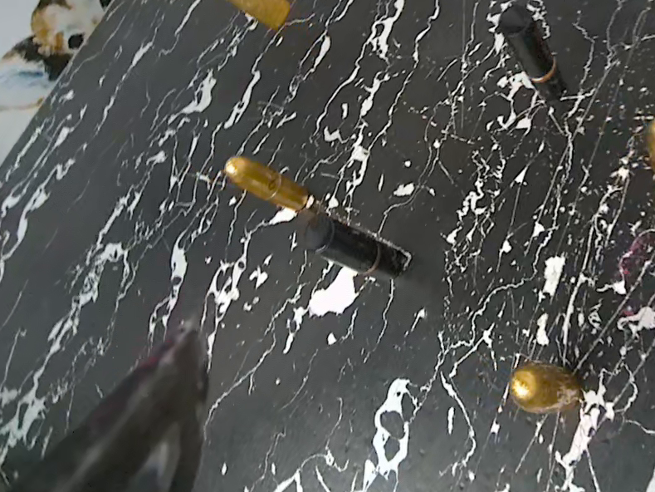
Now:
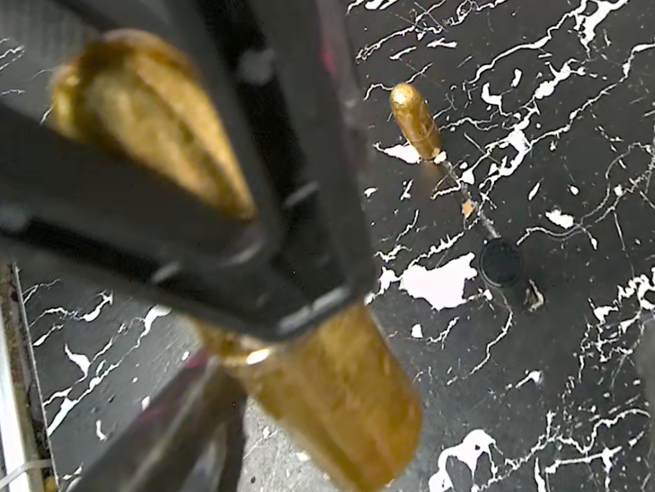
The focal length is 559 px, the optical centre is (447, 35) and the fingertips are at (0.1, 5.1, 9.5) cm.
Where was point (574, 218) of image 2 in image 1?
[413, 183]
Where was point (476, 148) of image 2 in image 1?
[332, 178]
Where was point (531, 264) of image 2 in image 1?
[394, 235]
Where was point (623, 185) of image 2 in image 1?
[438, 138]
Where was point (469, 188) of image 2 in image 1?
[336, 210]
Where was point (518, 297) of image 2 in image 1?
[389, 265]
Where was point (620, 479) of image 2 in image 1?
[500, 346]
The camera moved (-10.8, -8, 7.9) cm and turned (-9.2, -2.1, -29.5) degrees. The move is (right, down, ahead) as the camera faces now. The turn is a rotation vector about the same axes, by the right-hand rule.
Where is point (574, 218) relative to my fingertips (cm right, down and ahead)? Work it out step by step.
Match in image 1: (413, 183)
Lens distortion: small
Corrected for the turn = (413, 183) rotated by (9.2, 2.1, 29.5) degrees = (389, 64)
Disparity in x = 389 - 574 = -185 px
Pixels from centre = 389 - 447 = -58 px
Depth = (focal length · move right - pixels from centre · move ahead) / disparity = (559 · (-10.8) - (-58) · 7.9) / (-185) = (-6037.2 - (-458.2)) / (-185) = -5579 / (-185) = 30.2 cm
Right of the camera ≈ 6.9 cm
Down from the camera ≈ 9.2 cm
Offset = (right, down, depth) - fingertips = (6.9, 9.2, 30.2) - (0.1, 5.1, 9.5) = (6.8, 4.1, 20.7) cm
Between the fingers? no
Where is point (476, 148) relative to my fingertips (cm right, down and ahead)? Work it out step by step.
Match in image 1: (332, 178)
Lens distortion: small
Corrected for the turn = (332, 178) rotated by (9.2, 2.1, 29.5) degrees = (323, 21)
Disparity in x = 323 - 476 = -153 px
Pixels from centre = 323 - 447 = -124 px
Depth = (focal length · move right - pixels from centre · move ahead) / disparity = (559 · (-10.8) - (-124) · 7.9) / (-153) = (-6037.2 - (-979.6)) / (-153) = -5057.6 / (-153) = 33.1 cm
Right of the camera ≈ 1.8 cm
Down from the camera ≈ 6.2 cm
Offset = (right, down, depth) - fingertips = (1.8, 6.2, 33.1) - (0.1, 5.1, 9.5) = (1.7, 1.1, 23.6) cm
Between the fingers? no
